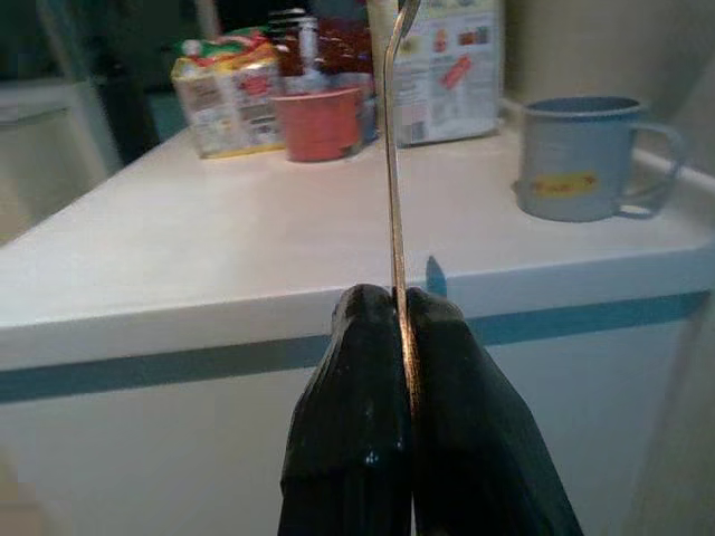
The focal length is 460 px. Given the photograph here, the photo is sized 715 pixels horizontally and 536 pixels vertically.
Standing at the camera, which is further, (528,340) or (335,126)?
(335,126)

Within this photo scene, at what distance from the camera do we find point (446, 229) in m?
0.347

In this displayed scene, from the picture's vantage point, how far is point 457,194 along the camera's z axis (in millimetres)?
412

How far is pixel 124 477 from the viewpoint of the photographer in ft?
1.272

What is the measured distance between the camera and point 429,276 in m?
0.286

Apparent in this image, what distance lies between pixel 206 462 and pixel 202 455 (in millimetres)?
10

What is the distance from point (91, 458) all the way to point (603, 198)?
451 mm

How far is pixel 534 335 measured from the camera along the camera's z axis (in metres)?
0.324

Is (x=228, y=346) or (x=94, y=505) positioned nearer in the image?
(x=228, y=346)

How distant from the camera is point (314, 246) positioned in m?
0.346

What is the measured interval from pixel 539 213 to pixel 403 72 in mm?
284

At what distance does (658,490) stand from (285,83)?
0.633 m

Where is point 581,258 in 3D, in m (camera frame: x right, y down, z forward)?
(0.139, -0.005, 0.286)

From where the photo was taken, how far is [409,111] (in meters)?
0.555

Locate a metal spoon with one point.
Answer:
(391, 168)

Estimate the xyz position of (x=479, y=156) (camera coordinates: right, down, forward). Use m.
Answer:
(0.132, -0.124, 0.508)

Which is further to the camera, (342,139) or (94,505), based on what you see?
(342,139)

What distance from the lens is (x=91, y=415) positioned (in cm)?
34.8
